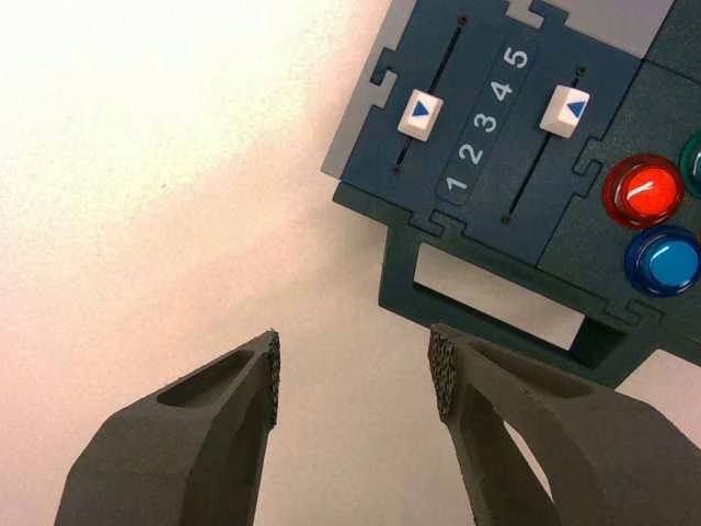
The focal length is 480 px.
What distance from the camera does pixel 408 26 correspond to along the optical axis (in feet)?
0.691

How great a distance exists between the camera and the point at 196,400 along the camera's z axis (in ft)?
0.290

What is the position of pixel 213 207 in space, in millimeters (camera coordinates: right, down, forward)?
(-92, -37, 314)

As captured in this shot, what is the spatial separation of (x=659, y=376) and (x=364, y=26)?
292 millimetres

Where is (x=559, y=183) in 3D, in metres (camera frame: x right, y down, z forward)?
(0.093, -0.036, 0.218)

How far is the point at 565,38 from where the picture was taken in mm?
209

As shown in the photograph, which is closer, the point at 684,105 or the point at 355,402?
the point at 684,105

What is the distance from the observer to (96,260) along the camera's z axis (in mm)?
323

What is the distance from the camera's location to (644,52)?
8.21 inches

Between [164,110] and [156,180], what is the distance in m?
0.046

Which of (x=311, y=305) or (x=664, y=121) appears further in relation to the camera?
(x=311, y=305)

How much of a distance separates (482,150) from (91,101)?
0.255m

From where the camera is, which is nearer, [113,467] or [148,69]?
[113,467]

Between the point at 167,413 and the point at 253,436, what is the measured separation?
1.55 inches

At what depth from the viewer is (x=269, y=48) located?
0.972 feet

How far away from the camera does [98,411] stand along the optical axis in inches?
13.44

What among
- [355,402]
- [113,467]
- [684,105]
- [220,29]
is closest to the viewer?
[113,467]

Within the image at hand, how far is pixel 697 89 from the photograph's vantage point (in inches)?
8.24

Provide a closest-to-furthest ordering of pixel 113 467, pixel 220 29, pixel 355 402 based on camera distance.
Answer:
pixel 113 467
pixel 220 29
pixel 355 402

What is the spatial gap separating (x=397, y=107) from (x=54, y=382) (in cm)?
31.5

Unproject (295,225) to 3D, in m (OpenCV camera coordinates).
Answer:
(-0.037, -0.025, 0.313)

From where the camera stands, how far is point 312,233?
31.3 cm
